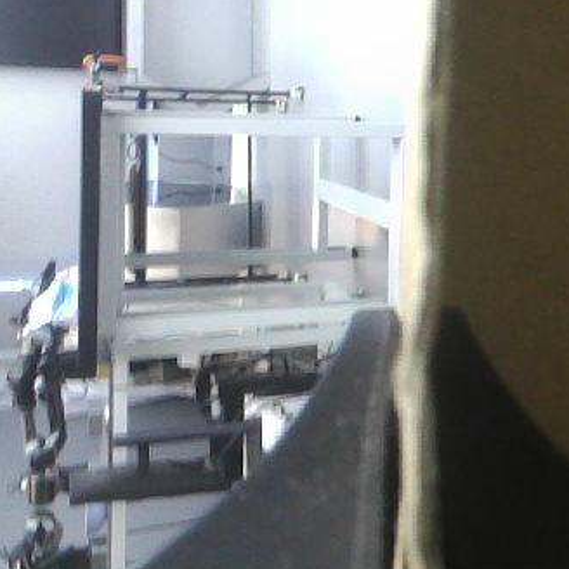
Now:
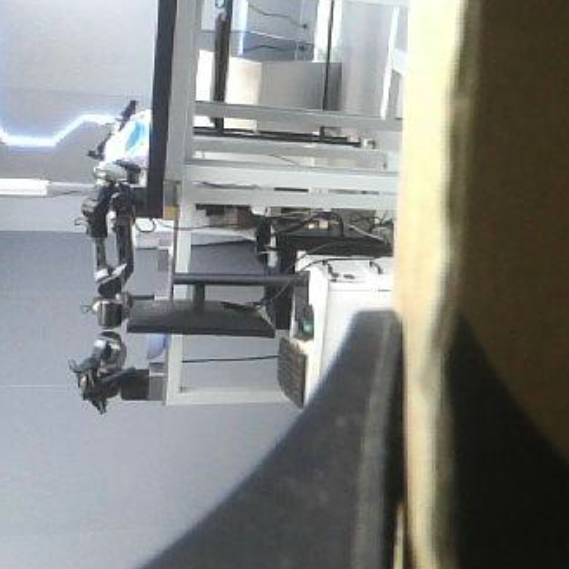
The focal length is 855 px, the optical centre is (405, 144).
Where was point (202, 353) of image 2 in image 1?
[148, 519]
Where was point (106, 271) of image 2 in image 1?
[37, 443]
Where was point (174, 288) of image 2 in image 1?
[113, 453]
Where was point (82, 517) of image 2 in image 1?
out of view
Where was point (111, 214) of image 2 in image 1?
[39, 381]
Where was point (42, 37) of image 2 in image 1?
out of view
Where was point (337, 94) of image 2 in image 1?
[261, 232]
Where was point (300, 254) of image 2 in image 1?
[248, 397]
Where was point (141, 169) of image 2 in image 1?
[69, 330]
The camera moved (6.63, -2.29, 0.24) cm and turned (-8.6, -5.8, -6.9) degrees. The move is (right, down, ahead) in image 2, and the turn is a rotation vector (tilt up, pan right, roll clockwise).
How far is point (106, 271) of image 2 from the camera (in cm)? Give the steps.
Match in image 1: (37, 443)
Lens distortion: small
Corrected for the turn = (37, 443) rotated by (8.6, 5.8, 6.9) degrees = (123, 260)
Disparity in x = 123 - 106 = 17 px
Pixels from centre = 123 - 405 = -282 px
Depth = (focal length * move right - pixels from centre * move ahead) / disparity = (855 * 6.63 - (-282) * 0.24) / 17 = (5668.65 - (-67.68)) / 17 = 5736.33 / 17 = 337.4 cm
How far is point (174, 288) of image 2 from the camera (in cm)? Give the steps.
Match in image 1: (113, 453)
Lens distortion: small
Corrected for the turn = (113, 453) rotated by (8.6, 5.8, 6.9) degrees = (191, 279)
Disparity in x = 191 - 174 = 17 px
Pixels from centre = 191 - 405 = -214 px
Depth = (focal length * move right - pixels from centre * move ahead) / disparity = (855 * 6.63 - (-214) * 0.24) / 17 = (5668.65 - (-51.36)) / 17 = 5720.01 / 17 = 336.5 cm
